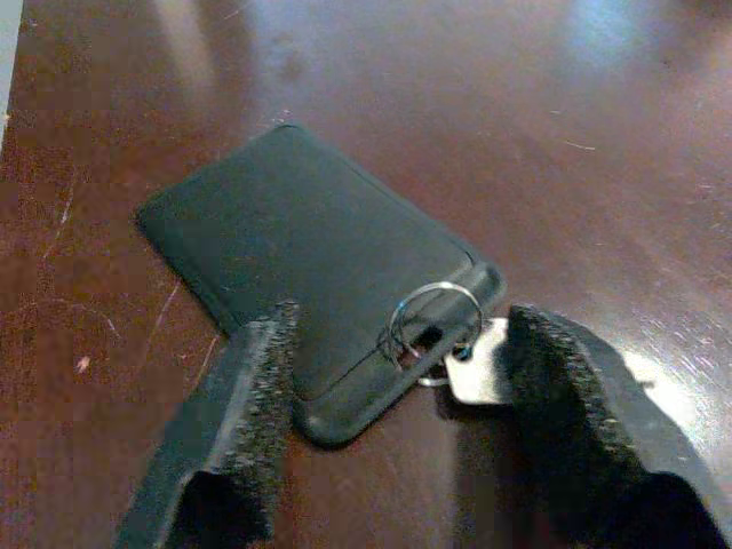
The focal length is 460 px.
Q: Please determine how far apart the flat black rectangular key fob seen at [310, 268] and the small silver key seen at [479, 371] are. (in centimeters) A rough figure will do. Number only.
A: 5
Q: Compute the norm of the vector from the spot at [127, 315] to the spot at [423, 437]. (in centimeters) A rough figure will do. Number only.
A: 8
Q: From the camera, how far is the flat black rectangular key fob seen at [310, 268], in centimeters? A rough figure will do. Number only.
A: 13
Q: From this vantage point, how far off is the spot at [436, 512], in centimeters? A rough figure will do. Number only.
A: 9
